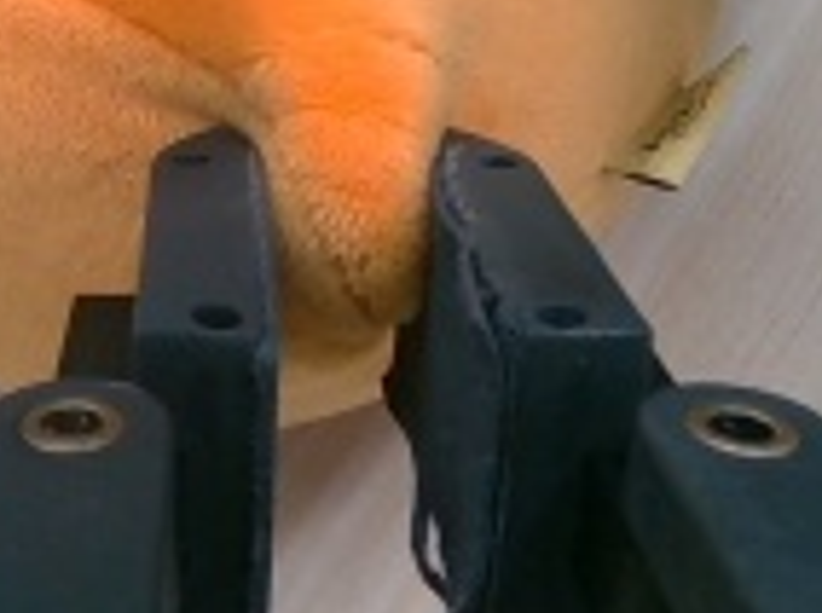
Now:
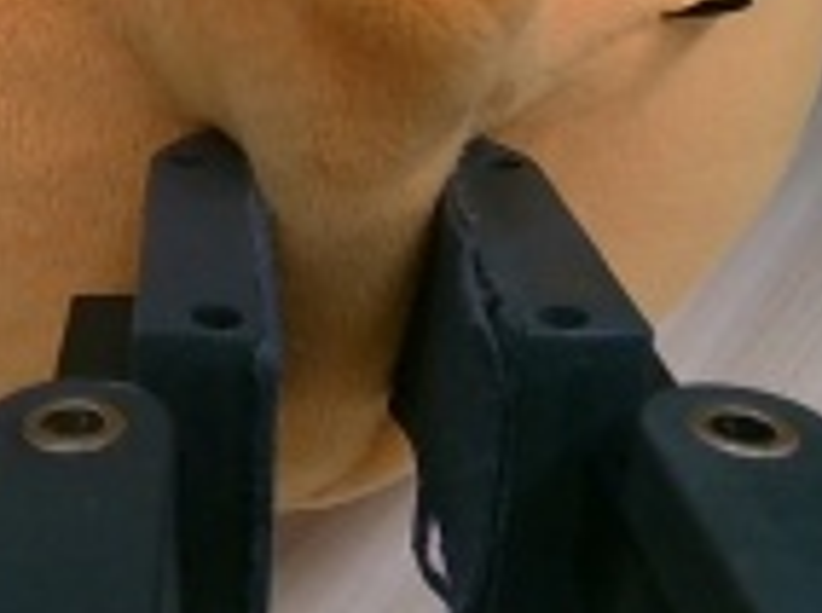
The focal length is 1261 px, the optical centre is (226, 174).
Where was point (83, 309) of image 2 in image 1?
on the gripper
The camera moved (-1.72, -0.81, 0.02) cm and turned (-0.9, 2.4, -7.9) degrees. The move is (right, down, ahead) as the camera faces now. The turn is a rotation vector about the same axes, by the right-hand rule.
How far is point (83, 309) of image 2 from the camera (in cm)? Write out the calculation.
Match in image 1: it moves with the camera, so can't triangulate
Depth ≈ 9.2 cm
